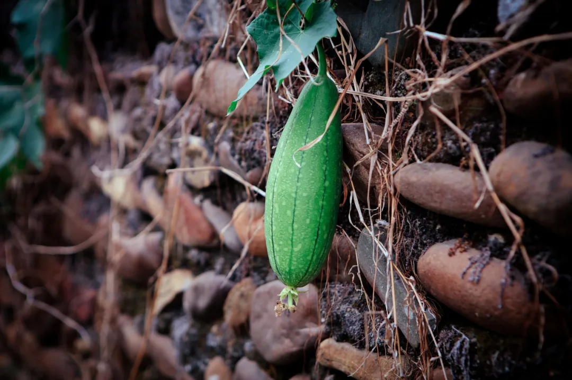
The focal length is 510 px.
Next: overall length of the hanging green gourd located at (305, 188). A rough figure will do. Don't use digits.
Answer: Twenty-four centimetres.
the hanging green gourd located at (305, 188), width
A rough figure will do. Don't use digits.
Answer: Seven centimetres.
What's your best estimate of how long the gray rock located at (383, 289) is? A rough figure will do. Don't use digits.
Answer: Twelve centimetres.
Checking: how far is the leaf stem located at (321, 60) from my camera right now? A rough figure will do. Don't use digits.
Answer: Forty-eight centimetres.
Report the depth value at the hanging green gourd located at (305, 188). A rough figure will do. Don't use digits.
Answer: Forty-six centimetres.
Is the leaf stem located at (321, 60) small enough across to fit a 2 centimetres opening?
Answer: Yes.
How far away does the gray rock located at (383, 289) sit from the point where this was shot? A rough figure will do. Don't use digits.
Answer: Fifty-one centimetres.
